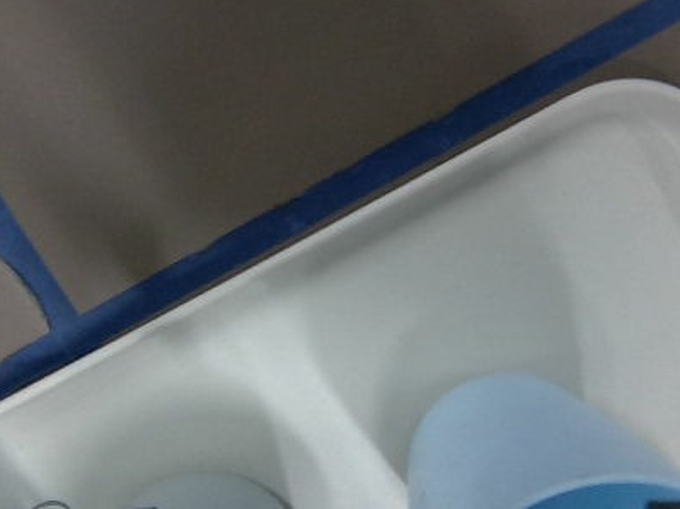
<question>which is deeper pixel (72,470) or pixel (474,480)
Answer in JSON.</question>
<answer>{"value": "pixel (72,470)"}</answer>
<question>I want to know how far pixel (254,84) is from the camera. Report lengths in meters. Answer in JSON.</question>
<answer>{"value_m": 0.217}</answer>
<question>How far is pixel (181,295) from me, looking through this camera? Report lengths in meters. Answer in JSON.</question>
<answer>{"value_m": 0.229}</answer>
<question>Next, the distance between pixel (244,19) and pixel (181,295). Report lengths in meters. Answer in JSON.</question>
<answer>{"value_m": 0.080}</answer>
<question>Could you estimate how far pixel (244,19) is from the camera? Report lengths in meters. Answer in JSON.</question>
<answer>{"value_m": 0.213}</answer>
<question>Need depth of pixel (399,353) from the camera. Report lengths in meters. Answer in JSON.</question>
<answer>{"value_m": 0.235}</answer>
